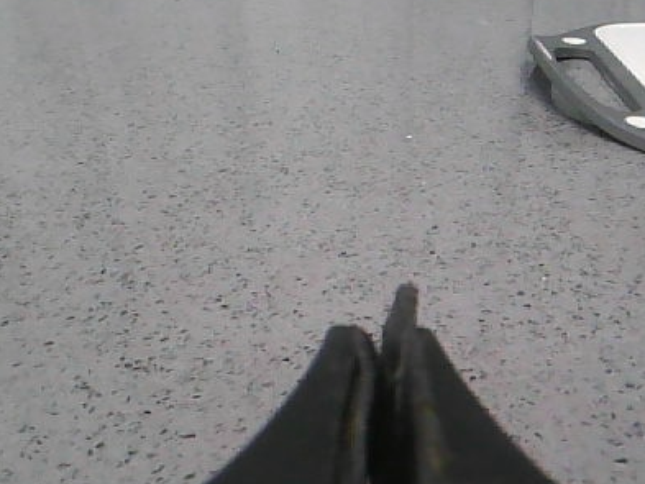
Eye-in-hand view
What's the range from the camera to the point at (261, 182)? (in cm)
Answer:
36 cm
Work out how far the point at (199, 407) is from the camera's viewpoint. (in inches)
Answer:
9 in
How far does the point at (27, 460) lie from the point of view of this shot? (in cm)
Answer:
22 cm
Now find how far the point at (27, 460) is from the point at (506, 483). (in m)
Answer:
0.17 m
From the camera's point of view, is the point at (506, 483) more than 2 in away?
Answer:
Yes
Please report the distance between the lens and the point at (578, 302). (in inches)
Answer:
11 in
